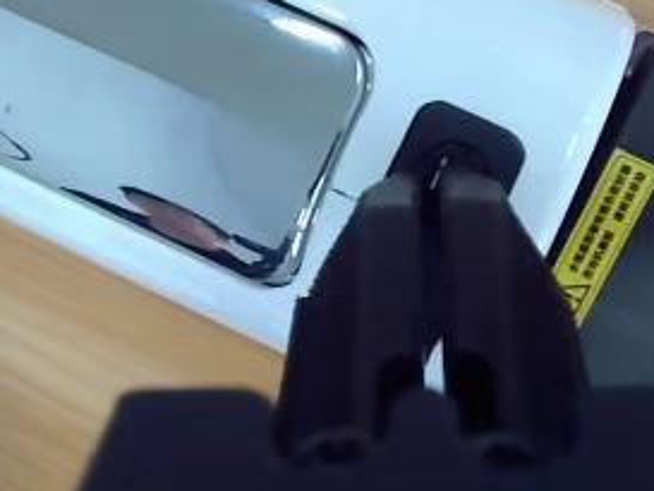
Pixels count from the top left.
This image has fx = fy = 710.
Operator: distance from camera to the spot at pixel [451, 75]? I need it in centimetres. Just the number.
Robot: 12.5
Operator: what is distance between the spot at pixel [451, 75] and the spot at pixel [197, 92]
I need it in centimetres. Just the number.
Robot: 4.6
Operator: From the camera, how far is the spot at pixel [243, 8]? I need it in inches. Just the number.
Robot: 5.2
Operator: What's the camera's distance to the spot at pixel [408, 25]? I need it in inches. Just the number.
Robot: 5.0
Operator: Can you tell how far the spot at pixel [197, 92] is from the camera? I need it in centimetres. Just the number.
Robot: 13.3
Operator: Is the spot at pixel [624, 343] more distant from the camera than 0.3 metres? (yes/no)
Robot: No.
